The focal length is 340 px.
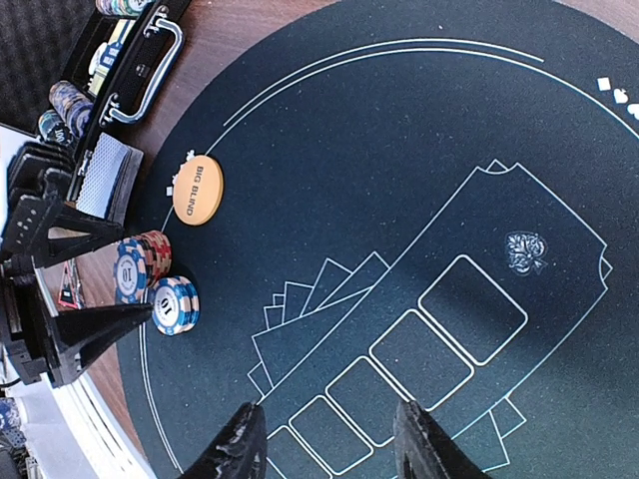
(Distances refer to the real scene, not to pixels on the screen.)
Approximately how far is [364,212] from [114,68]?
0.892 feet

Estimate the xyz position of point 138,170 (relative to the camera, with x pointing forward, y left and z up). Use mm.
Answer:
(265, 164, 59)

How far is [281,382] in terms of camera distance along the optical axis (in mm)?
185

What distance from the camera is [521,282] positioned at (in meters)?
0.135

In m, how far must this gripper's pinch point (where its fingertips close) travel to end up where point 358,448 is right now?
0.095

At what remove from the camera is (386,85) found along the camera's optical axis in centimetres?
17.0

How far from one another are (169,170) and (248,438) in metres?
0.220

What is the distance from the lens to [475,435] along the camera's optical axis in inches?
5.36

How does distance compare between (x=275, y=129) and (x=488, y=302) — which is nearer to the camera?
(x=488, y=302)

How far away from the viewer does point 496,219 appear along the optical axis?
14.2 cm

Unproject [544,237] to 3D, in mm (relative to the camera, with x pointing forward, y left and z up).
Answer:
(132, -100, 0)

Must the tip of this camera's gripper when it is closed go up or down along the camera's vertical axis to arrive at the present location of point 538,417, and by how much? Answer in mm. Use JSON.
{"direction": "down", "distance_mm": 32}

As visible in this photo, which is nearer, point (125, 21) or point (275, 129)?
point (275, 129)

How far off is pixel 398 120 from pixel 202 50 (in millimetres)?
188

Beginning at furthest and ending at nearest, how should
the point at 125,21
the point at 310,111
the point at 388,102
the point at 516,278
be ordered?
the point at 125,21
the point at 310,111
the point at 388,102
the point at 516,278

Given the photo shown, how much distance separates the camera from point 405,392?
154 mm

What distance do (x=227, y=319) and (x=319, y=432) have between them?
90 millimetres

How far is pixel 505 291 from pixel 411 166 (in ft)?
0.248

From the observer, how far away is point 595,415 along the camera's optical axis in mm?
110

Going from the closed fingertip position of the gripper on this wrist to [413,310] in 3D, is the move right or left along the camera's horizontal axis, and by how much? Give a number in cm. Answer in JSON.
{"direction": "right", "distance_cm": 4.1}

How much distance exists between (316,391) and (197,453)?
0.431 ft

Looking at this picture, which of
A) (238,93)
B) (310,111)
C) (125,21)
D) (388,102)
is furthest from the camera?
(125,21)

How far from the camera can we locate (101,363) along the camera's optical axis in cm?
28.5

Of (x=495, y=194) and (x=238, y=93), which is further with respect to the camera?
(x=238, y=93)

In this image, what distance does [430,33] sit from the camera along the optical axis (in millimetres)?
160

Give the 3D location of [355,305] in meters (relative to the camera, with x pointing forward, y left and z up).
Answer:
(0.169, -0.016, -0.035)

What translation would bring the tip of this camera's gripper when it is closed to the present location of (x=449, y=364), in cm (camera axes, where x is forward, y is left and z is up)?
(5.4, -5.8, -0.6)
